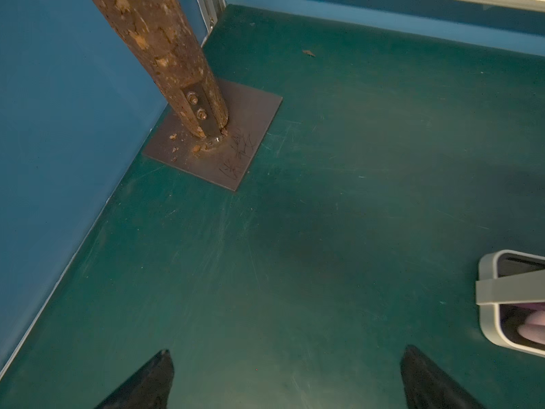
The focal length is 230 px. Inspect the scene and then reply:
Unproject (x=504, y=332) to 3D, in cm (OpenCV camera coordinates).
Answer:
(20.1, 10.2, 17.8)

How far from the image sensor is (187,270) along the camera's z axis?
247mm

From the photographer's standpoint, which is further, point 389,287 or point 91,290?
point 91,290

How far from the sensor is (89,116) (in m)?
0.299

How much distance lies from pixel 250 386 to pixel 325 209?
0.579ft

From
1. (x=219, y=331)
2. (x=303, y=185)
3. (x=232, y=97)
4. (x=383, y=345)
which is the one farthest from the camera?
(x=232, y=97)

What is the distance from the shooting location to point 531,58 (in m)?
0.293

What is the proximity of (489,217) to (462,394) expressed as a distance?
0.240 m

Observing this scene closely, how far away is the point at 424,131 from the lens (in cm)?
27.2

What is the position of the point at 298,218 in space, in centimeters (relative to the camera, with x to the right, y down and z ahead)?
(2.9, 1.6, 25.1)

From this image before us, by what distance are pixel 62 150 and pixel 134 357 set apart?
0.760 feet

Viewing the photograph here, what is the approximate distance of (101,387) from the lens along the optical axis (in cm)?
21.6

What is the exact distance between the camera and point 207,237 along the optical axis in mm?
257

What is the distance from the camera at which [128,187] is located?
0.972 feet

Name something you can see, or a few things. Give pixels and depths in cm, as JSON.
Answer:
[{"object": "bare green table", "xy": [352, 198], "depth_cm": 25.2}, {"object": "tree trunk", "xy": [175, 52], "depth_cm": 20.8}]

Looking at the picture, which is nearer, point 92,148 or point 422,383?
point 422,383

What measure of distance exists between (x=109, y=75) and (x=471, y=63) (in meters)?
0.463

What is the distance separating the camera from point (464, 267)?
0.211 m
